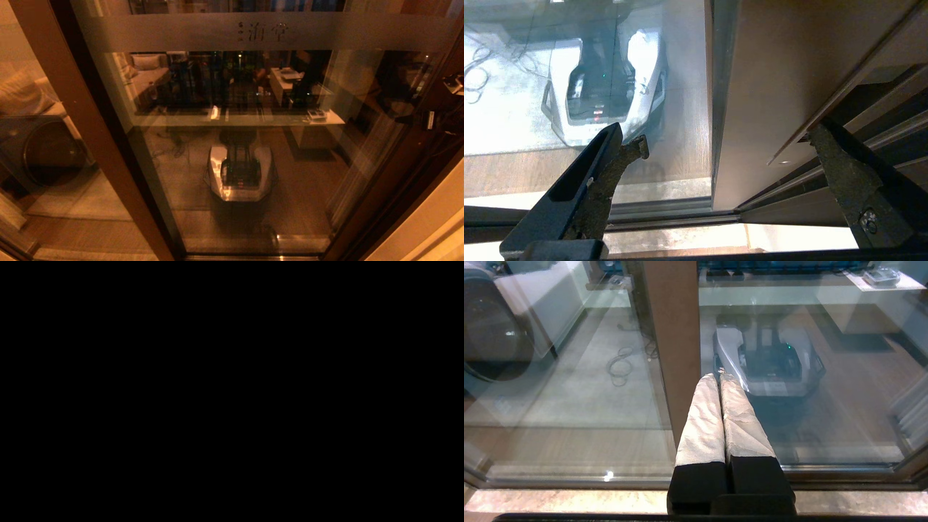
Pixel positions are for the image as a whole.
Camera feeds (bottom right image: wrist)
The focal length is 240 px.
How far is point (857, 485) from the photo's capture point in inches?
25.87

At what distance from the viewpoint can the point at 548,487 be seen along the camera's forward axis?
674 millimetres

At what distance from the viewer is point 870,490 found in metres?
0.65

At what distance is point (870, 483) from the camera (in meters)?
0.66

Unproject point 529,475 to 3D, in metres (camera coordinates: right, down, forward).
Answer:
(-0.481, 0.237, 0.672)

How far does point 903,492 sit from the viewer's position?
25.12 inches

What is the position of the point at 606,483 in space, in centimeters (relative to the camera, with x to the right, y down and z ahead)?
(-25.4, 25.5, 66.6)

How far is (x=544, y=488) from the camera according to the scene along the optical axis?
2.210 feet

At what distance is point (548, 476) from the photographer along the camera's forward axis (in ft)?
2.20

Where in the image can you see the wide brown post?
(674, 333)

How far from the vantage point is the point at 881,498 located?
2.074 ft
